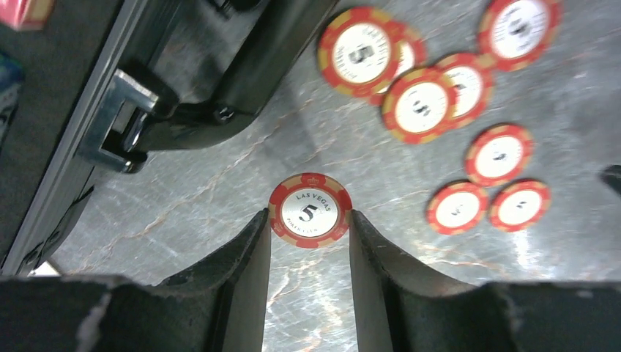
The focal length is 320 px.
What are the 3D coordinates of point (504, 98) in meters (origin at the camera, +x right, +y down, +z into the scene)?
(0.103, -0.043, 0.172)

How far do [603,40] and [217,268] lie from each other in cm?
21.3

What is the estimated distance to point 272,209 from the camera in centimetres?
14.5

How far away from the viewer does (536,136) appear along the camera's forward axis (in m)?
0.185

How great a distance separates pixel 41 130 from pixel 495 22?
189mm

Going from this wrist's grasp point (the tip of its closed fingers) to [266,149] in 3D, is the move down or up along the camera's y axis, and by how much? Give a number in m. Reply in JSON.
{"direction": "up", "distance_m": 0.033}

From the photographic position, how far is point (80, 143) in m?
0.103

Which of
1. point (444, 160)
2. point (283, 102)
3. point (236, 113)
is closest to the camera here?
point (236, 113)

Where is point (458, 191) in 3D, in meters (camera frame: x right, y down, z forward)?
(0.089, 0.009, 0.195)

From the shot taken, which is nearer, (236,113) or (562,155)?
(236,113)

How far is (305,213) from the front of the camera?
0.480 ft

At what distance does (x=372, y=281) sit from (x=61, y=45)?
0.107 meters

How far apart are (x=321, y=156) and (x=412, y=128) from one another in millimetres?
51

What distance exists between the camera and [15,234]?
0.379 feet

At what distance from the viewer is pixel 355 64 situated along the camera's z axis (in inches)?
5.88

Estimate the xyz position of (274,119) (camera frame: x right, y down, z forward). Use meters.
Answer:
(-0.021, -0.030, 0.165)

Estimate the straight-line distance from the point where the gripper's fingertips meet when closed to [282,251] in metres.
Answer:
0.068

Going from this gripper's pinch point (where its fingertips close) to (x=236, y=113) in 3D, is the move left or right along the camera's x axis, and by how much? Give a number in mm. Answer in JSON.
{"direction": "left", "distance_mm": 32}

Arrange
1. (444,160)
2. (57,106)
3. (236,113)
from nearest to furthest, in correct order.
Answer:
(57,106)
(236,113)
(444,160)

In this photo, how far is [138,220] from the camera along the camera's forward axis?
0.608 feet

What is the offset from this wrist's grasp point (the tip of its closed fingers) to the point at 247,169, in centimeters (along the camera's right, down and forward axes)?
(-3.6, -2.3, 2.7)

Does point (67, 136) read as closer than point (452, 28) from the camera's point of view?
Yes

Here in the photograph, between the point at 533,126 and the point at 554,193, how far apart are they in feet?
0.187

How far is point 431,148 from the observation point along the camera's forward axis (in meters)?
0.182

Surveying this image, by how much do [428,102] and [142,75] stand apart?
129 mm

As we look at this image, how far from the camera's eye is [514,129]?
18.0 centimetres
